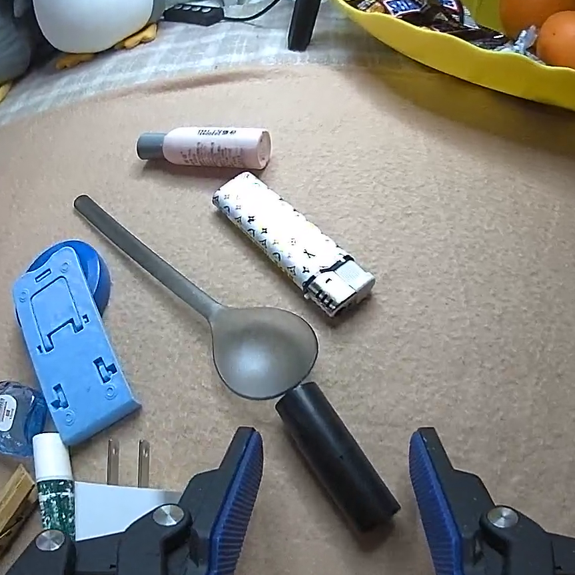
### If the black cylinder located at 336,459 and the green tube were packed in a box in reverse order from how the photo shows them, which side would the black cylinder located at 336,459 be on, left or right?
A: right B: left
B

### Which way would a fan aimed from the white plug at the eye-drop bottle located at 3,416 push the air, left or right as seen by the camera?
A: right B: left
B

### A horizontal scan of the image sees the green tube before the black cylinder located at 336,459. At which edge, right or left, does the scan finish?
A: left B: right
B

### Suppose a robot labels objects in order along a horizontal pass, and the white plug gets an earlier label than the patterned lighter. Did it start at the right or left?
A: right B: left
B

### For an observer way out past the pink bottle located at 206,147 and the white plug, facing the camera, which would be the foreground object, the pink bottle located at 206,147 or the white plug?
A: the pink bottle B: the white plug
A

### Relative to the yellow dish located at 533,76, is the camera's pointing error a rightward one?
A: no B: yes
A

